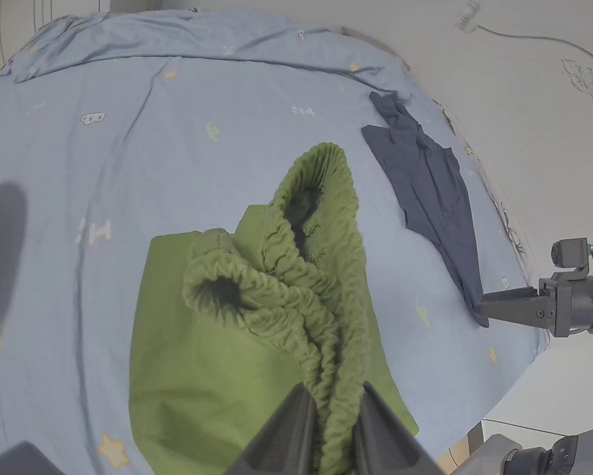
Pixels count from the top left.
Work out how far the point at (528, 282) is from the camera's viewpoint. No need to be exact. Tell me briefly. Close to 0.46m.
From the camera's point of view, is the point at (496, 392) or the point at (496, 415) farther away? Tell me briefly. My answer is the point at (496, 415).
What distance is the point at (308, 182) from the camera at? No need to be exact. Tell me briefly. Around 0.11m.
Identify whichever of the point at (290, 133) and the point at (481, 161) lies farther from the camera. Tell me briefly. The point at (481, 161) is deeper.
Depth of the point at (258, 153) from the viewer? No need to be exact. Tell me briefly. Depth: 0.36m.
